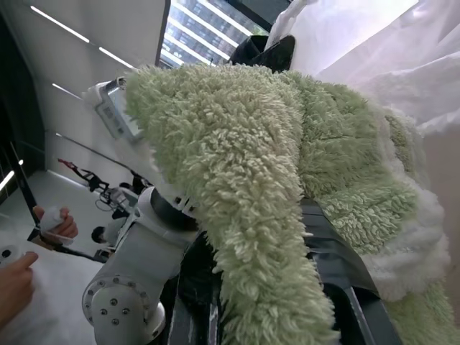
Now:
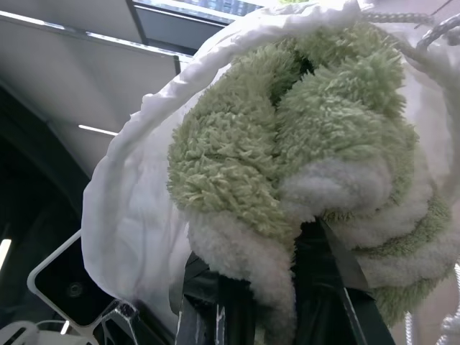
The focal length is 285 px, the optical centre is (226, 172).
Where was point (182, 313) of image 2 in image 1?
on the gripper
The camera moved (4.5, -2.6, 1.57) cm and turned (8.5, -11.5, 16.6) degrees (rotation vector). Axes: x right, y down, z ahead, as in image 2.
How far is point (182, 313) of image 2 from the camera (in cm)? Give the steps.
In image 1: it moves with the camera, so can't triangulate
Depth ≈ 6.2 cm
